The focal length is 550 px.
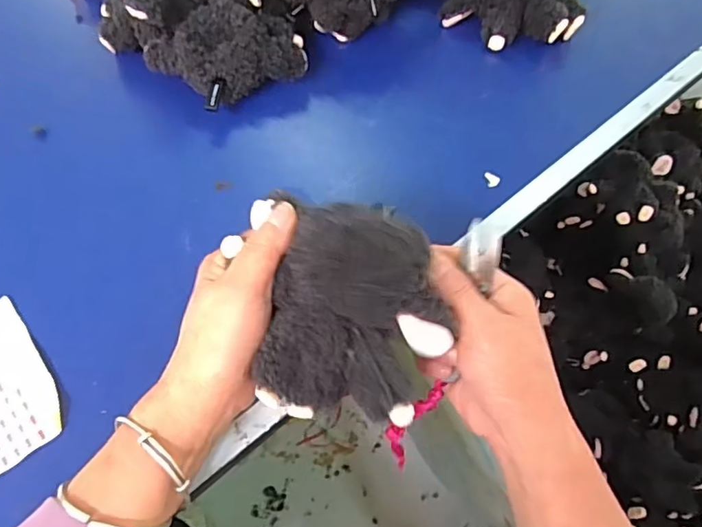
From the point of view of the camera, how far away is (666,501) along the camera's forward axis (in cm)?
73.3

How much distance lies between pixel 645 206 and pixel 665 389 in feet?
0.830

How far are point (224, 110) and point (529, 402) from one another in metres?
0.357

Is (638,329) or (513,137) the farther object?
(638,329)

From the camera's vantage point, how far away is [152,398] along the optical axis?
30.4cm

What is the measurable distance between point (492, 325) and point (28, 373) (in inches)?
12.35

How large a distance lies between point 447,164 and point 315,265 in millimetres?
213

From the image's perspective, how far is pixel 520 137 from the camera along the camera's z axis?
0.477 meters

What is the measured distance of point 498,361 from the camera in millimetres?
312

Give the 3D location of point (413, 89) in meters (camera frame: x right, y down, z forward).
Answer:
(0.056, -0.156, 0.511)

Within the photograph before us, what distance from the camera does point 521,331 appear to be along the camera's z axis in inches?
12.94

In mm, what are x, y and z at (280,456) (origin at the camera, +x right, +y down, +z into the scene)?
(-114, 308, 856)

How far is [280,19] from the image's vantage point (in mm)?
513

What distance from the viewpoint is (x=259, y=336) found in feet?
1.007

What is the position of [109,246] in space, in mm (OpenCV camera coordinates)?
(-195, -13, 438)

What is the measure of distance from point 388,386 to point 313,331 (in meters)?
0.051

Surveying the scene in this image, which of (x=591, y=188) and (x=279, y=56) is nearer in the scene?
(x=279, y=56)

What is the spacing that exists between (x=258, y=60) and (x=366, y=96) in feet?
0.329

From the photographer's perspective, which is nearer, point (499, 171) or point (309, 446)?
point (499, 171)

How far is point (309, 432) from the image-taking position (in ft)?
2.877

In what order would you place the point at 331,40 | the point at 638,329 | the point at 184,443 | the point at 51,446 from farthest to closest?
the point at 638,329
the point at 331,40
the point at 51,446
the point at 184,443

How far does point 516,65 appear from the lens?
532mm

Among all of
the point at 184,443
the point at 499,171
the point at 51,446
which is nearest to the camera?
the point at 184,443
